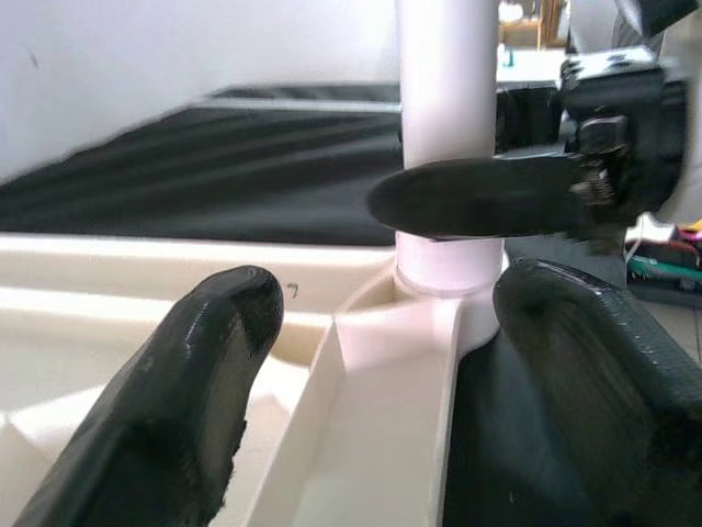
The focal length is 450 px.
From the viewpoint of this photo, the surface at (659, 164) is 12.9 cm away.
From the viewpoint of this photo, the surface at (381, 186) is 16.5 cm away.
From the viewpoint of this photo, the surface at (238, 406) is 7.7 cm away.
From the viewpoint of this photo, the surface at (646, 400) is 5.8 cm away.
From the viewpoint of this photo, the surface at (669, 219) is 13.6 cm away.
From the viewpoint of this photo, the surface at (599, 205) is 13.9 cm away.
